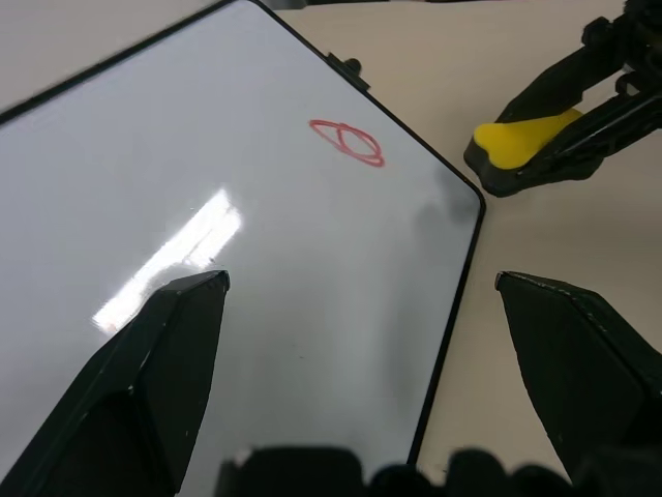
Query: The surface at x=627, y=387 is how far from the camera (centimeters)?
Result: Estimated at 6.2 centimeters.
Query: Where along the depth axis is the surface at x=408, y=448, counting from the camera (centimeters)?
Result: Depth: 16.5 centimeters.
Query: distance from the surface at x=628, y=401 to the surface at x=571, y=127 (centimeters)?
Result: They're about 14.1 centimeters apart.
